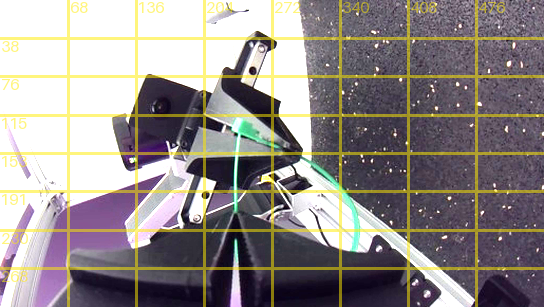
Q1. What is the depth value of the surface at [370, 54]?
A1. 28.9 centimetres

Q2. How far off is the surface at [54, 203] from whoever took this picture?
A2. 53.6 centimetres

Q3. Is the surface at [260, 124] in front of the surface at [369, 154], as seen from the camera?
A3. yes

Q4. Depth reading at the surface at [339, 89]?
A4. 37.4 centimetres

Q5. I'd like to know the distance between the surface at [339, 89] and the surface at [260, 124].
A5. 30.1 centimetres

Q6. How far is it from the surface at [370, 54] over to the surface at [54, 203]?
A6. 93.3 centimetres

